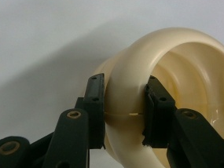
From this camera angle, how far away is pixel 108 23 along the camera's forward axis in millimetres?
206

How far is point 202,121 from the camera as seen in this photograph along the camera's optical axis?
0.212ft

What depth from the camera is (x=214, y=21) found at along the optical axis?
276 millimetres

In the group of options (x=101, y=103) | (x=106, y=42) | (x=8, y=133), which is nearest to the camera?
(x=101, y=103)

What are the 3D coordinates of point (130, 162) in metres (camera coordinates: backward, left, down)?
(-0.079, -0.008, 0.036)

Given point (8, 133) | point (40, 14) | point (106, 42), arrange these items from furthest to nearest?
point (106, 42), point (40, 14), point (8, 133)

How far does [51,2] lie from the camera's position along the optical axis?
0.599 feet

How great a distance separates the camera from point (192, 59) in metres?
0.12

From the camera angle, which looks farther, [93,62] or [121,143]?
[93,62]

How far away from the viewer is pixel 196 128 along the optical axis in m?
0.06

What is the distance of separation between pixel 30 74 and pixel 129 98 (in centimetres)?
12.7

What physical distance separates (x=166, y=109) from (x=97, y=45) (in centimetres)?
14.7

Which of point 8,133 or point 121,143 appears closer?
point 121,143

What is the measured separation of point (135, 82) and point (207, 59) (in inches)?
2.42

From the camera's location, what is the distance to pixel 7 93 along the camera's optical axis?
158 millimetres

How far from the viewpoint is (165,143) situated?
7.2cm

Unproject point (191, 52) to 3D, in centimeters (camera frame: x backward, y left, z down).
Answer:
(-11.6, -5.3, -2.1)

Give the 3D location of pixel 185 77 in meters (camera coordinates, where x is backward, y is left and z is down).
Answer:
(-0.138, -0.059, -0.005)

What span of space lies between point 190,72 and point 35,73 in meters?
0.14

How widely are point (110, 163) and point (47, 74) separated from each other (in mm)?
118

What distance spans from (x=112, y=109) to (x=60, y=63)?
11.9 centimetres

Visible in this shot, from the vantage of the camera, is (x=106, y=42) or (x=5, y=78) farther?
(x=106, y=42)

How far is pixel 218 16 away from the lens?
11.03 inches
